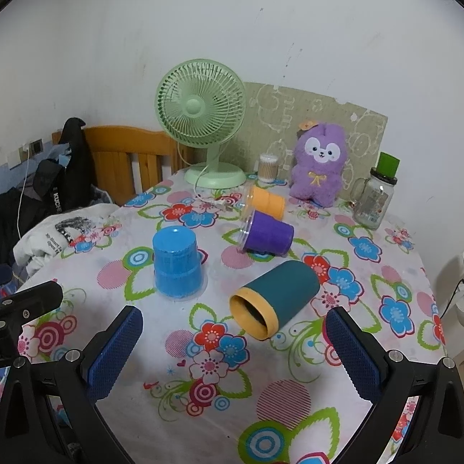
When painting this scene from back to front, would the blue cup at (176, 259) be painted after the green desk fan at (201, 118)?
=> yes
With image x growing to the right, if the target is the blue cup at (176, 259) and the gripper is at the orange cup at (265, 202), is the error (target x minus gripper x) positive or negative?
=> negative
Which direction, right or left as seen by the camera, moves the green lid at (388, 164) horizontally farther from the orange cup at (265, 202)?
=> right
Which word wrongly describes where the green desk fan at (201, 118) is relative to the purple plush toy at (320, 163), right or left?
=> right
Which vertical edge of the frame is not the closest one to the green lid at (388, 164), right or left?
=> left
If the arm's fingers were set just wide enough for the blue cup at (176, 259), would they be too narrow for the purple plush toy at (320, 163)?
=> yes
